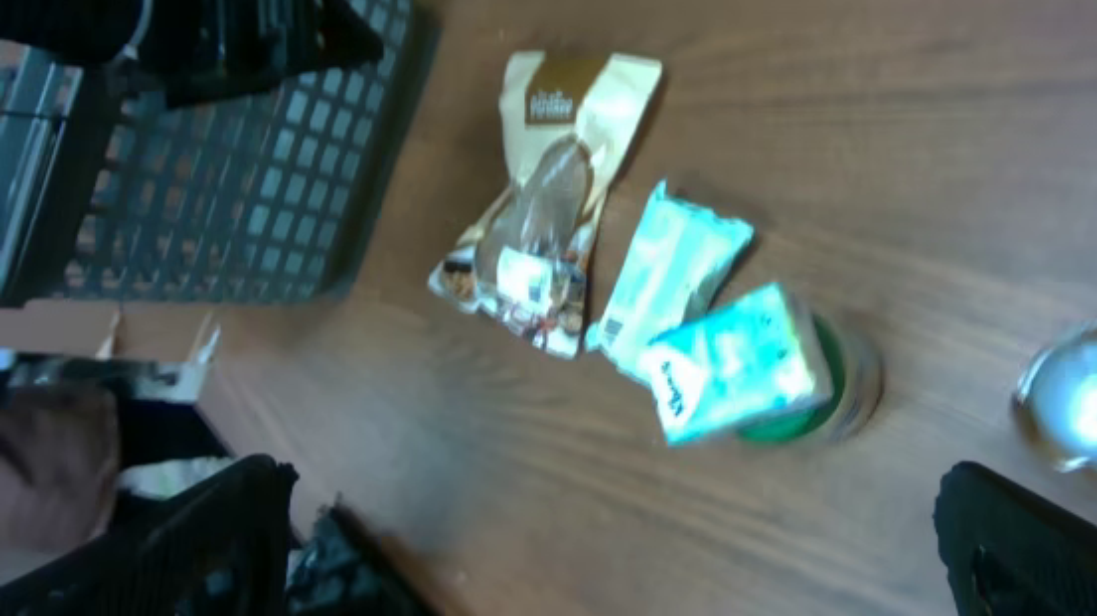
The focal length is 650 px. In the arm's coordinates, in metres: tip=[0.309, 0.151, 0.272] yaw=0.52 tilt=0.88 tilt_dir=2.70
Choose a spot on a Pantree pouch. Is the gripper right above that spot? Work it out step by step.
Pantree pouch: pixel (690, 241)
Going straight down, the gripper lands at: (958, 444)
Offset right in the image ≈ -0.134 m
Offset up in the image ≈ 0.120 m
Image right, in the arm's axes = (cos(yaw), sin(yaw)) = (cos(0.52), sin(0.52)) = (0.868, 0.497)
Image up, in the arm's axes = (-sin(yaw), cos(yaw)) = (-0.497, 0.868)
Move = offset right × image right + offset up × image up = -0.134 × (0.868, 0.497) + 0.120 × (-0.497, 0.868) = (-0.176, 0.038) m
New position = tip + move = (0.309, 0.151) + (-0.176, 0.038) = (0.133, 0.189) m
Distance to move = √((-0.176)² + 0.038²) = 0.180 m
Lined up (within 0.02 m)? 0.180 ≥ 0.02, so no
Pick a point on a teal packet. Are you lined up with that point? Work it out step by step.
Teal packet: pixel (736, 370)
Going straight down, the gripper lands at: (958, 444)
Offset right in the image ≈ -0.066 m
Offset up in the image ≈ 0.032 m
Image right, in the arm's axes = (cos(yaw), sin(yaw)) = (cos(0.52), sin(0.52)) = (0.868, 0.497)
Image up, in the arm's axes = (-sin(yaw), cos(yaw)) = (-0.497, 0.868)
Move = offset right × image right + offset up × image up = -0.066 × (0.868, 0.497) + 0.032 × (-0.497, 0.868) = (-0.073, -0.005) m
New position = tip + move = (0.309, 0.151) + (-0.073, -0.005) = (0.236, 0.146) m
Distance to move = √((-0.073)² + (-0.005)²) = 0.073 m
Lined up (within 0.02 m)? 0.073 ≥ 0.02, so no
